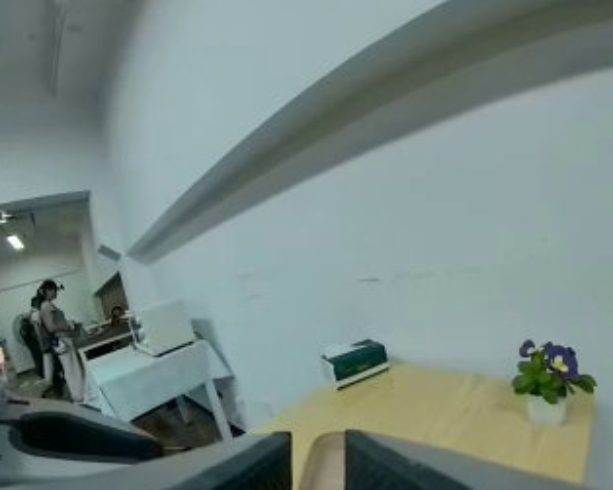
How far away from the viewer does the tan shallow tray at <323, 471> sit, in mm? Around 369 millimeters
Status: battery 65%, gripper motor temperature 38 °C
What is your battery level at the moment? My battery is at 65%.
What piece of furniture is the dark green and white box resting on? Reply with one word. Table
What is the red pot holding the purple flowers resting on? The pot is white; it's on the wooden table.
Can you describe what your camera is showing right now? I see a room with pale walls and a light wooden table holding a dark green and white box and a potted plant, with a tan object partly visible between my gripper's fingers. Further back on the left, a white boxy object sits on a white table, and people are standing near a counter beyond it.
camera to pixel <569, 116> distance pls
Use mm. Around 428 millimeters
